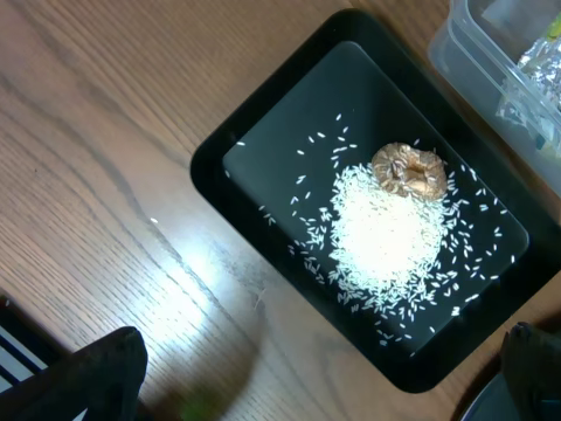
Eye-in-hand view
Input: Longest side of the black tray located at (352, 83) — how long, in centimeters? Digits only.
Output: 28.0
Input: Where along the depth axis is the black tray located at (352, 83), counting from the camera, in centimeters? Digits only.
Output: 32.1
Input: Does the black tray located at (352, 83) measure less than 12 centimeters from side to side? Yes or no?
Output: no
